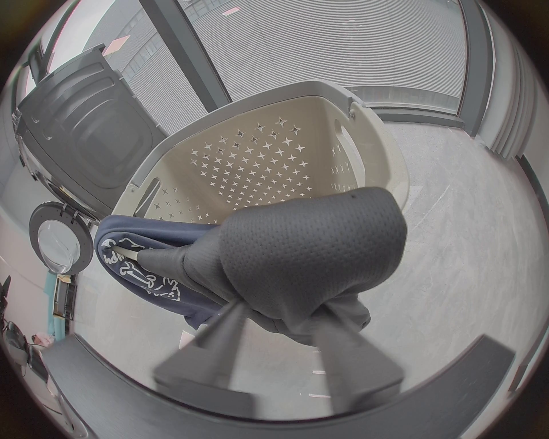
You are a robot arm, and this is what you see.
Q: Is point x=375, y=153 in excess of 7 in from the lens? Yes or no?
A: no
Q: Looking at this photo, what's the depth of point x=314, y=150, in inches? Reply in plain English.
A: The distance between the lens and point x=314, y=150 is 10.3 in.
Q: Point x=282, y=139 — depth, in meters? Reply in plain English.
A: From the lens, point x=282, y=139 is about 0.259 m away.
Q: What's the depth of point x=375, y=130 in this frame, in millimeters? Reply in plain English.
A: From the lens, point x=375, y=130 is about 75 mm away.
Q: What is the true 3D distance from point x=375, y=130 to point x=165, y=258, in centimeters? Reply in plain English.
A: distance from point x=375, y=130 to point x=165, y=258 is roughly 18.9 cm
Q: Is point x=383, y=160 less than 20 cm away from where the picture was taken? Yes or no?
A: yes
